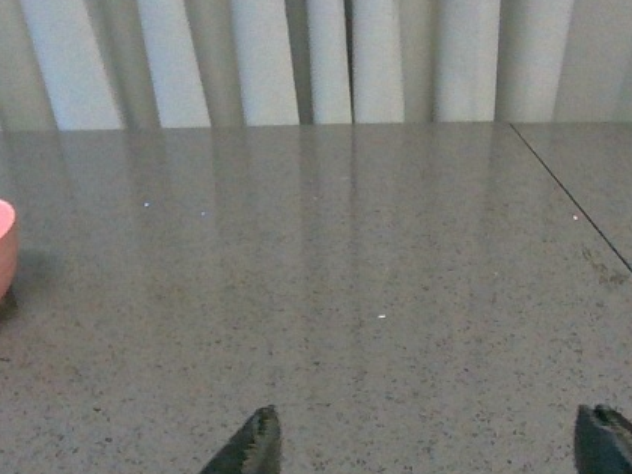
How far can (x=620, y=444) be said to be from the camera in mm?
80

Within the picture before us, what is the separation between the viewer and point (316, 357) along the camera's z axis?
319mm

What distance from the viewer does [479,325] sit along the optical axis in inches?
13.30

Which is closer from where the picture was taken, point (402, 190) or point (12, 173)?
point (402, 190)

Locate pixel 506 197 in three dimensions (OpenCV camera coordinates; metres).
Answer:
(0.165, -0.034, 0.512)

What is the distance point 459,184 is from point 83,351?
0.352 meters

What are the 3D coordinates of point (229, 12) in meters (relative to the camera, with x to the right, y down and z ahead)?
(-0.094, -0.246, 0.690)

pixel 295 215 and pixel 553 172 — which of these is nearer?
pixel 295 215

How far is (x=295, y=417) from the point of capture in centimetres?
27.8

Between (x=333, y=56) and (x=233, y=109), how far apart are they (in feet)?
0.454

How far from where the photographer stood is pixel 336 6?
668 mm

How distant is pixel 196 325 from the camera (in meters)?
0.352

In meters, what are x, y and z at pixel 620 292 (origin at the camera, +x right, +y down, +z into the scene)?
(0.193, 0.035, 0.363)

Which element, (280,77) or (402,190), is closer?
(402,190)

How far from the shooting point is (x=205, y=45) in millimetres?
711

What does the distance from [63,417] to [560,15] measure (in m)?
0.652

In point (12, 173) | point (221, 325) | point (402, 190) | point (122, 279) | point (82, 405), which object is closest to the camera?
point (82, 405)

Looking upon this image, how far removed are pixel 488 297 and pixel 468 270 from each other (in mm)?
35

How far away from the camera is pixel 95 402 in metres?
0.296

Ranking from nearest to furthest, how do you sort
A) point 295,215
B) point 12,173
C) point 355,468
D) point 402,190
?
point 355,468 < point 295,215 < point 402,190 < point 12,173

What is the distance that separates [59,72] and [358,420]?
60.4 cm

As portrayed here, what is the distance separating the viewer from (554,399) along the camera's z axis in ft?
0.916

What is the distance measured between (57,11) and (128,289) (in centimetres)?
42.9
